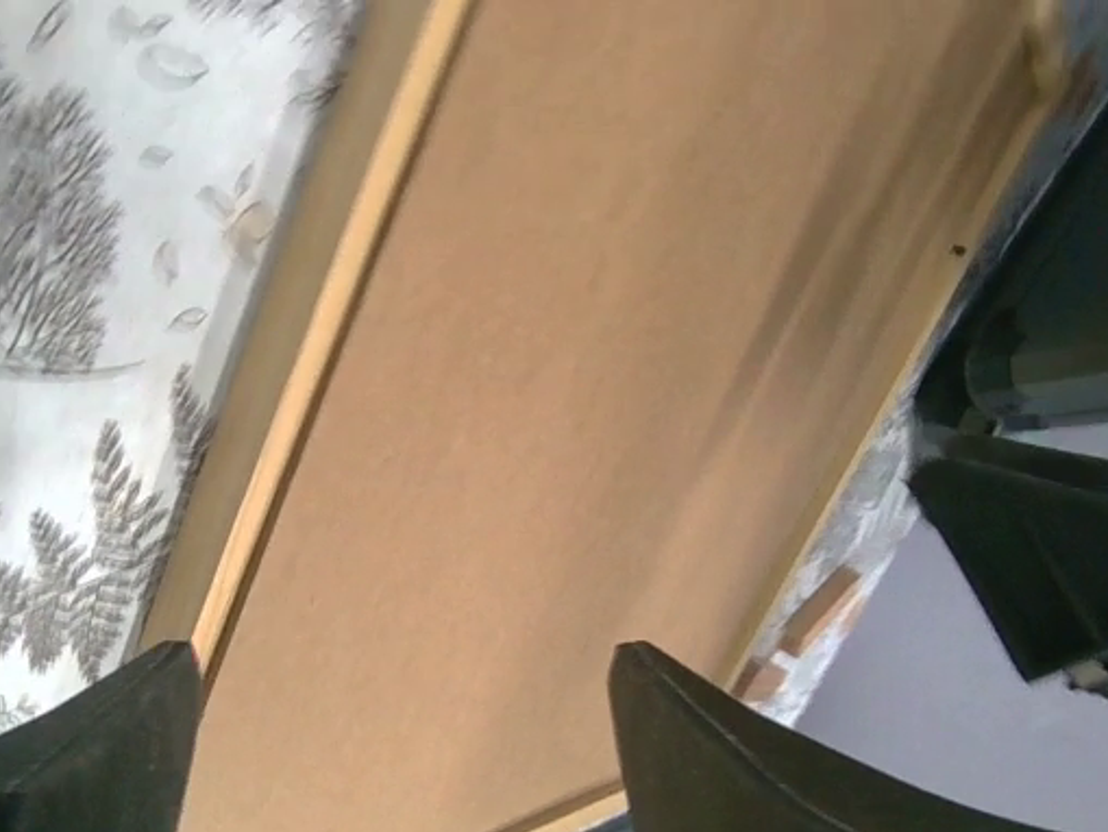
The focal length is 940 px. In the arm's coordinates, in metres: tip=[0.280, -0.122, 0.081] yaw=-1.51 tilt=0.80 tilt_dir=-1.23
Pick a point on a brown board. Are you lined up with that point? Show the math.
Brown board: at (708, 168)
Spot straight below the gripper: (162, 468)
Gap right in the picture ≈ 0.176 m
Gap up in the picture ≈ 0.024 m
Picture right, in the arm's axes = (cos(yaw), sin(yaw)) = (cos(-1.51), sin(-1.51)) = (0.061, -0.998)
Picture up, in the arm's axes = (-sin(yaw), cos(yaw)) = (0.998, 0.061)
Move = gap right * picture right + gap up * picture up = 0.176 * (0.061, -0.998) + 0.024 * (0.998, 0.061) = (0.035, -0.174) m
New position = tip + move = (0.280, -0.122) + (0.035, -0.174) = (0.315, -0.296) m
Distance to move = sqrt(0.035^2 + (-0.174)^2) = 0.177 m
Lined up (within 0.02 m)? 0.177 >= 0.02, so no
